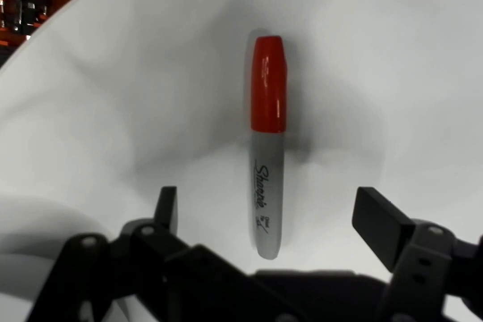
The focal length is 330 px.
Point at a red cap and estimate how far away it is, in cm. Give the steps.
Position in the image: (269, 59)
Opposite edges: (268, 132), (269, 36)
Size in pixels = sqrt((269 - 268)**2 + (132 - 36)**2) = 96 px
Physical size ~ 5.1 cm
Distance = focal length * physical size / size in pixels = 330 * 5.1 / 96 = 17.5 cm
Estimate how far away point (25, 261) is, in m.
0.198
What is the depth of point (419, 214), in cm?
22.5
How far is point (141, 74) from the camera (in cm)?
18.6
